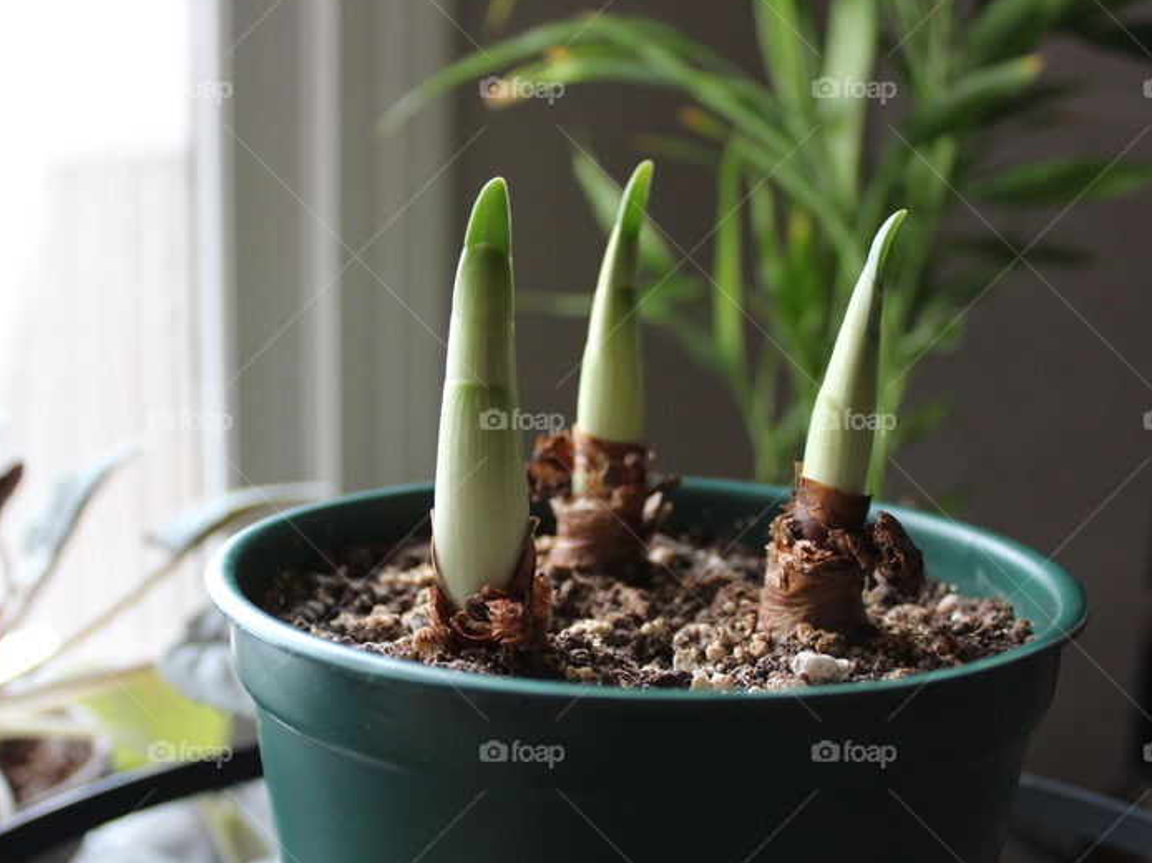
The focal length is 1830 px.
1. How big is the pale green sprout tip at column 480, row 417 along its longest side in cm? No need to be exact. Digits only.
7
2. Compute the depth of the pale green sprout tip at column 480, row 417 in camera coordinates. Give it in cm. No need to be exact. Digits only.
32
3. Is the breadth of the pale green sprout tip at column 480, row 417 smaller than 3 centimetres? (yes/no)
yes
